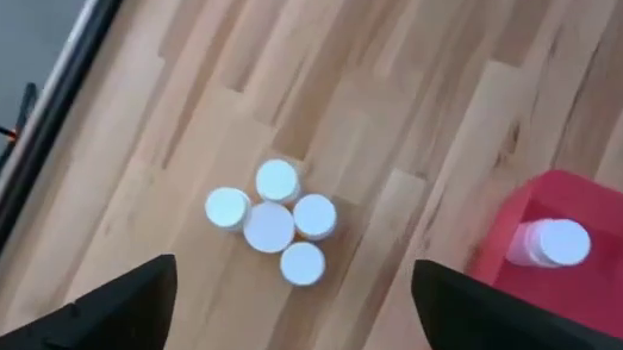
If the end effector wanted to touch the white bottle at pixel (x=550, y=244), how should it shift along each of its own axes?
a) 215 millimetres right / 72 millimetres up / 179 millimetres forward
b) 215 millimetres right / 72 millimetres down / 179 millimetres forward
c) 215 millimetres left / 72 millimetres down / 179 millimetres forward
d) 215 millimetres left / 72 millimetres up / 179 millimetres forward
b
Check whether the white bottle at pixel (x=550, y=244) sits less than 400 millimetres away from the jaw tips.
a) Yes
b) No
a
